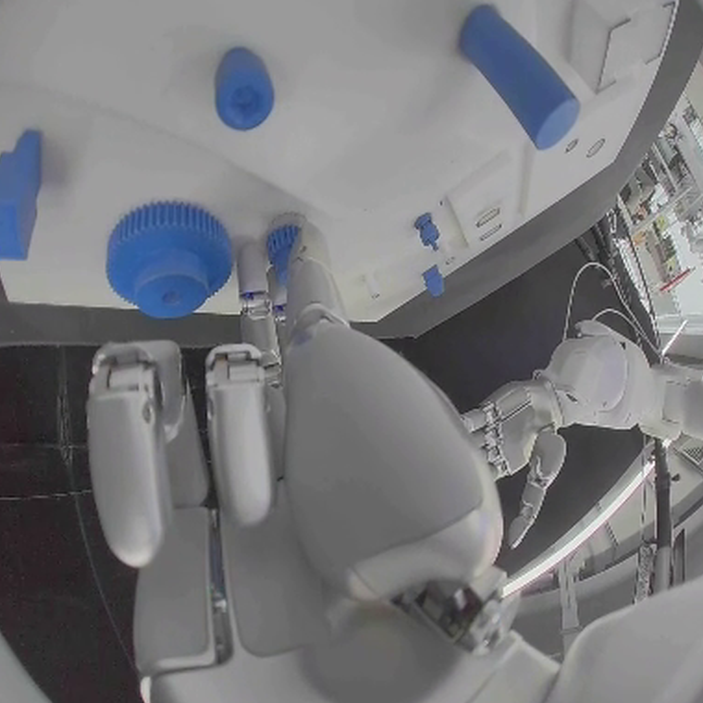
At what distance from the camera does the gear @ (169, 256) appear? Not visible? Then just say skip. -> About 8.5 centimeters
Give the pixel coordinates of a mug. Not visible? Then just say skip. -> skip
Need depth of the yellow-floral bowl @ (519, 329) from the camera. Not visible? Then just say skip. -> skip
